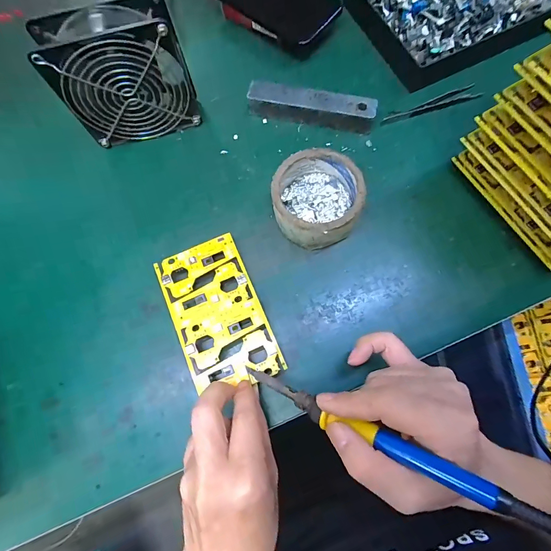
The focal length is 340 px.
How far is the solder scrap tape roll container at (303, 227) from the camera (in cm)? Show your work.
Edge pixels: (318, 148), (318, 249)
Physical size parallel to the image plane ≈ 10.0 cm
Apparent size = 249 − 148 = 101 px
Distance from the camera = focal length × physical size ÷ apparent size = 340 × 10.0 ÷ 101 = 33.7 cm
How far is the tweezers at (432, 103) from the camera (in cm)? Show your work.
Edge pixels: (380, 125), (480, 93)
Physical size parallel to the image plane ≈ 11.7 cm
Apparent size = √((480 − 380)² + (125 − 93)²) = 105 px
Distance from the camera = focal length × physical size ÷ apparent size = 340 × 11.7 ÷ 105 = 37.9 cm
